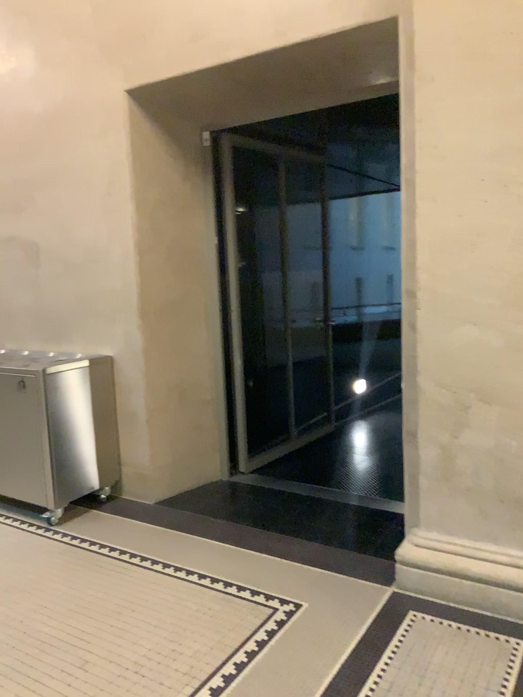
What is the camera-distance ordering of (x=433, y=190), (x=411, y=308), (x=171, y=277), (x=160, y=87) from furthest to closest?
(x=171, y=277) → (x=160, y=87) → (x=411, y=308) → (x=433, y=190)

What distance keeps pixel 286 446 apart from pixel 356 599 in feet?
7.24

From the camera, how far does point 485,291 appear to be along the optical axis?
2.47 meters

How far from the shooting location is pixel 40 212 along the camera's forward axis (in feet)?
13.9

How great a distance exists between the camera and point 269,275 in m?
4.63

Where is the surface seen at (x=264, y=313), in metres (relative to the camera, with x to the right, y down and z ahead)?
(0.03, -0.22, 4.57)

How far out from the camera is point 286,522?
358cm

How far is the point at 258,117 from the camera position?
3.79 m

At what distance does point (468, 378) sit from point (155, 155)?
2423 millimetres

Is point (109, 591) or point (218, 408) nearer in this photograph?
point (109, 591)

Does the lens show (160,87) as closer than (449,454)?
No

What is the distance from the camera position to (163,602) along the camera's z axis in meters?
2.72

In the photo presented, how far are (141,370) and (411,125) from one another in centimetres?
225

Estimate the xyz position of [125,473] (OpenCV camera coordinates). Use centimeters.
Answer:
(-94, 93, 405)

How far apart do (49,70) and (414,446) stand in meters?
3.48

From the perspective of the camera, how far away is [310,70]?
320 centimetres

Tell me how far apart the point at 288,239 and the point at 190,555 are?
8.81 ft

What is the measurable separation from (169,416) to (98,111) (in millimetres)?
2080

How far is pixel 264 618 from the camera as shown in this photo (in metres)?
2.57

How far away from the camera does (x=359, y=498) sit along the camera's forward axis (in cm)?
381

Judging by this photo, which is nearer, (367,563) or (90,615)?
(90,615)

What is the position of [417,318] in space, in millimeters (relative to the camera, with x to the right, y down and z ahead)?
(724, -103, 2684)

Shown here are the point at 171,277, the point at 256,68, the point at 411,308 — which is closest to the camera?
the point at 411,308
